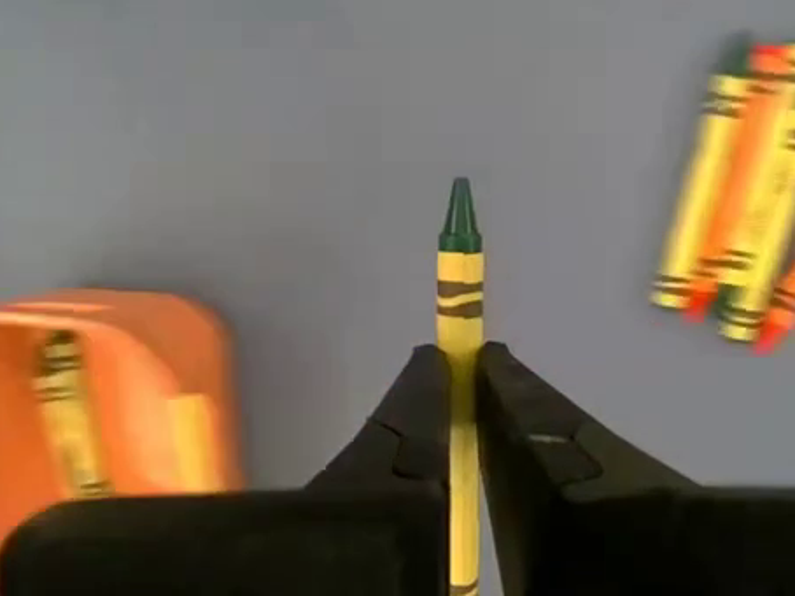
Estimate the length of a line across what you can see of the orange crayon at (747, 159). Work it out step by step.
Real size ≈ 8.4 cm
Endpoints: (710, 302), (778, 46)
Apparent size = √((778 − 710)² + (302 − 46)²) = 265 px
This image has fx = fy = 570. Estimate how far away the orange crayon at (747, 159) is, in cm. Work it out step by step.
Distance = focal length × real size ÷ apparent size = 570 × 8.4 ÷ 265 = 18.1 cm
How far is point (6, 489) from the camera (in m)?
0.231
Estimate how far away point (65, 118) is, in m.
0.218
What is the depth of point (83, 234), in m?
0.231
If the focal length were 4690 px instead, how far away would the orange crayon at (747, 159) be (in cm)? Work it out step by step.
Distance = focal length × real size ÷ apparent size = 4690 × 8.4 ÷ 265 = 148.7 cm
